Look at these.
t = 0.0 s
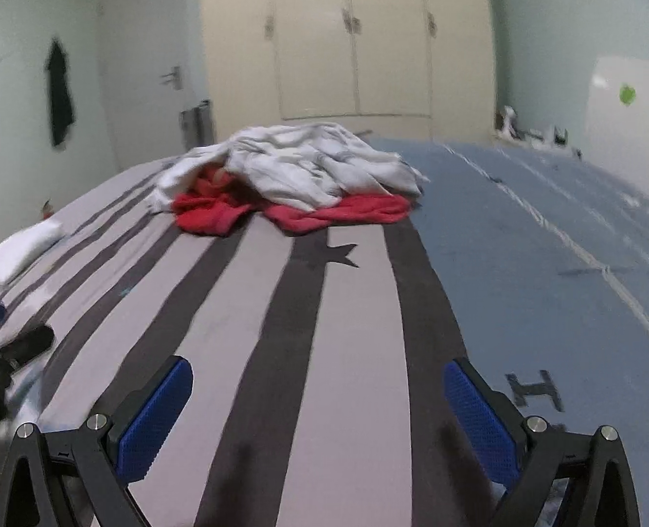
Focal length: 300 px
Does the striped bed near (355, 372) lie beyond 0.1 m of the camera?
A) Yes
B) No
A
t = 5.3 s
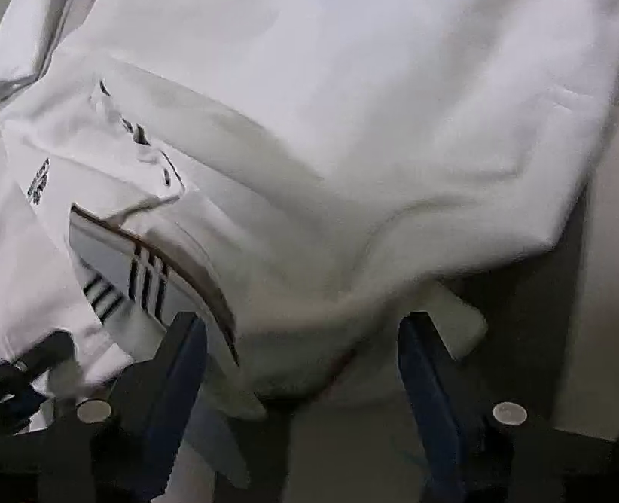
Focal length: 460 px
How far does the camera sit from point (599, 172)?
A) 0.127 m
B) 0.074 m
A
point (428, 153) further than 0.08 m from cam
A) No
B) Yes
B
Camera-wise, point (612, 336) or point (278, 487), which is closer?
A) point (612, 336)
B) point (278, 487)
A
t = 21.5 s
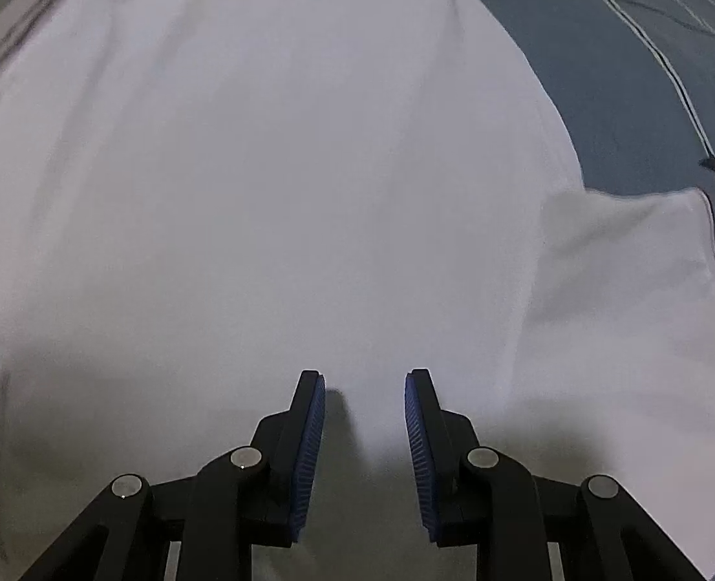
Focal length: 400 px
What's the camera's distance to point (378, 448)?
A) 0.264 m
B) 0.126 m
B
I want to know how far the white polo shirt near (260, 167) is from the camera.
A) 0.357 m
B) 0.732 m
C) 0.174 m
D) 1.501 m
C
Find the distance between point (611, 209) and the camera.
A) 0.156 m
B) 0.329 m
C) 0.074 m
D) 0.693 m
A
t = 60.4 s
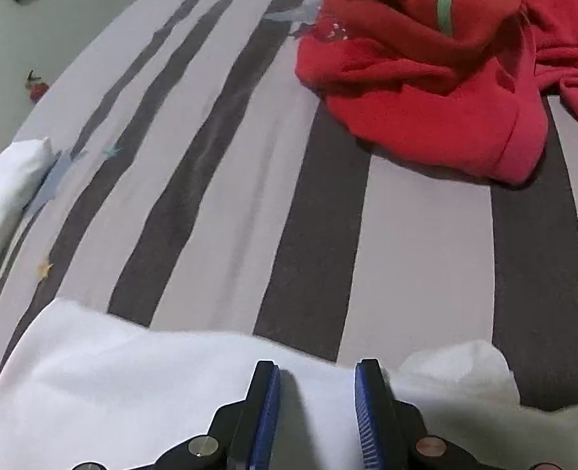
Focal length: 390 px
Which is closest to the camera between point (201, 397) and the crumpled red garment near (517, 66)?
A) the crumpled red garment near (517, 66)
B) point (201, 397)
B
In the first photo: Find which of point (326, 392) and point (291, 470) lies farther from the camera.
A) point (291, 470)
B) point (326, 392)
B
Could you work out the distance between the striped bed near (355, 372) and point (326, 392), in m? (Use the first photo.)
0.024 m
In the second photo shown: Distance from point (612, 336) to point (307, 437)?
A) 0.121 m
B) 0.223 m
A
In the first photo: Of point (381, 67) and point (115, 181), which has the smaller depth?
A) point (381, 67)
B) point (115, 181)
B
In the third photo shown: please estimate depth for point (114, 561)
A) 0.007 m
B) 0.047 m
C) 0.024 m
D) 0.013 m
B
